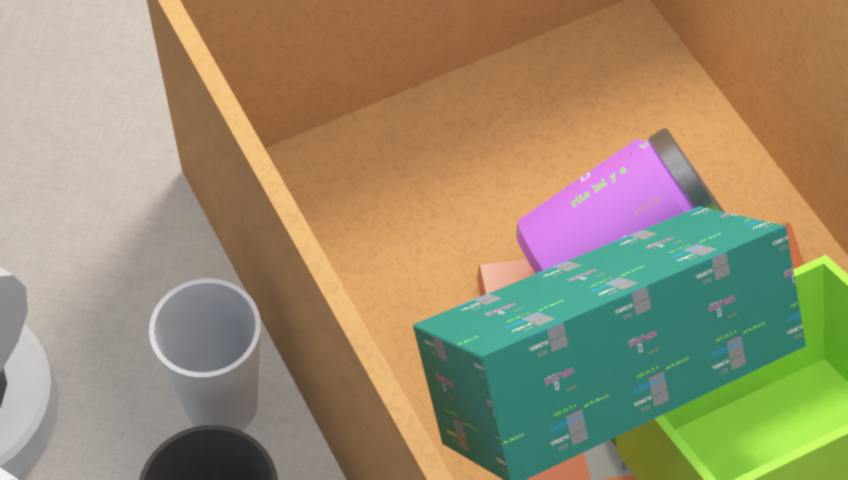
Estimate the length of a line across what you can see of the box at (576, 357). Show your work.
Real size: about 20.7 cm
Edge pixels: (435, 416), (792, 268)
Size in pixels = sqrt((792 - 435)^2 + (416 - 268)^2) = 386 px
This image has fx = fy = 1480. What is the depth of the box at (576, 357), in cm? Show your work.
Distance = focal length * real size / size in pixels = 1480 * 20.7 / 386 = 79.4 cm
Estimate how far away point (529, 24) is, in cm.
112.1
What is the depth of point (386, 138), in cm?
108.7
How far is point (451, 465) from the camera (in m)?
0.957
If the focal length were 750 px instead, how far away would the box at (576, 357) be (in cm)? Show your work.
Distance = focal length * real size / size in pixels = 750 * 20.7 / 386 = 40.2 cm
